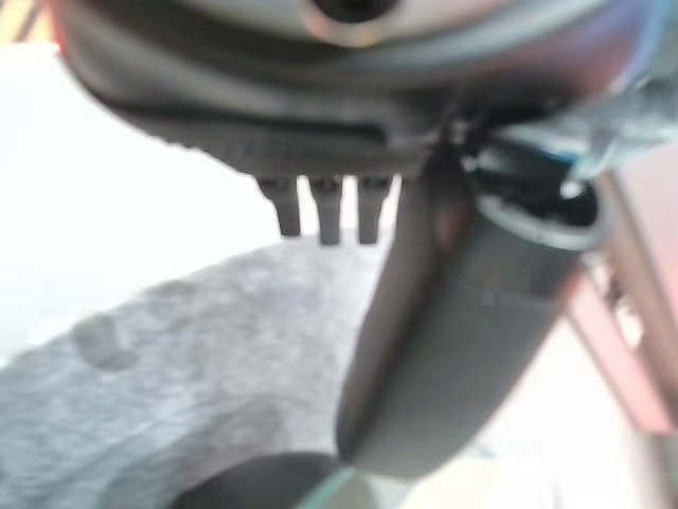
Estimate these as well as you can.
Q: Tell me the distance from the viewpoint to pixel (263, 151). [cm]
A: 6.5 centimeters
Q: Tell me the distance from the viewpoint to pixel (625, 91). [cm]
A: 4.7 centimeters
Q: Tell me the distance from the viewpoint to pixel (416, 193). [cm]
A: 6.3 centimeters
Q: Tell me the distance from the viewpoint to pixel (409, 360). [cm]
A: 6.3 centimeters
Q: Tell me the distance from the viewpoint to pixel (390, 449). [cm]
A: 8.0 centimeters
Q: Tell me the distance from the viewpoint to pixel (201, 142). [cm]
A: 6.1 centimeters
